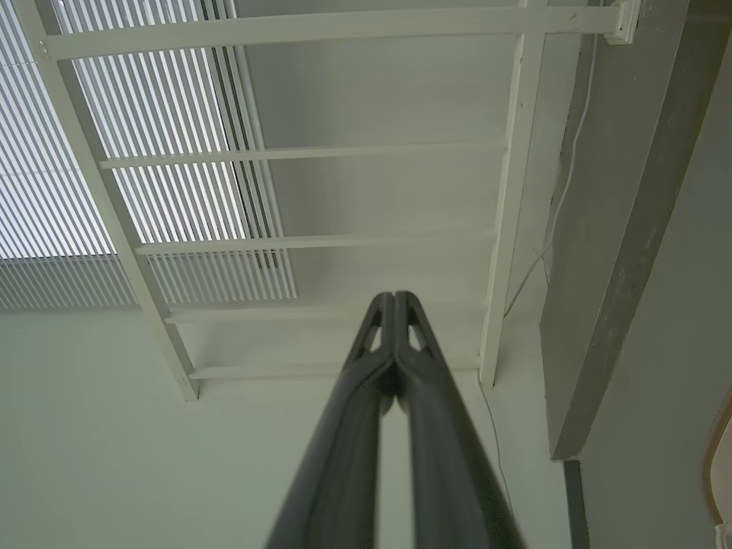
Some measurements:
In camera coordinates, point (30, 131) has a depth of 98.9 centimeters.
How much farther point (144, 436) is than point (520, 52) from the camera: 47.8 centimeters.
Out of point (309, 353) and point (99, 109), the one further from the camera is point (309, 353).
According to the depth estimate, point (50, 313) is 125.9 centimeters from the camera.
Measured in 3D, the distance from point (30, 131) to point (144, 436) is 89.3 centimeters.
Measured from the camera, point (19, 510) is 106.0 centimeters away.
